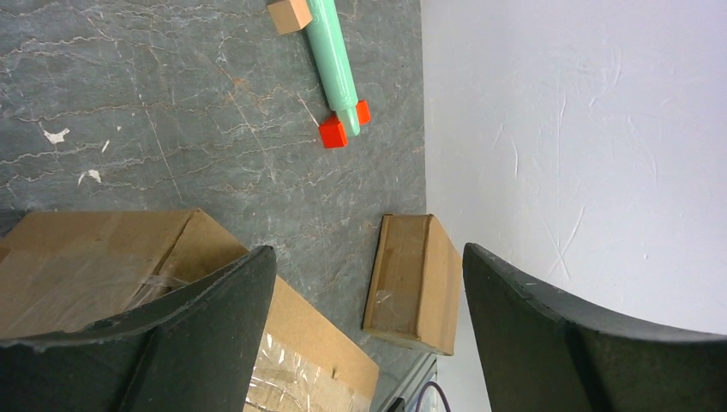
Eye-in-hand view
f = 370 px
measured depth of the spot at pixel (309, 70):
0.378 m.
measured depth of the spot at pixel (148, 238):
0.128 m.
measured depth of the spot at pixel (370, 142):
0.506 m.
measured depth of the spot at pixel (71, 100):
0.190 m.
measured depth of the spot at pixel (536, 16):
0.648 m.
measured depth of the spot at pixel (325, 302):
0.403 m.
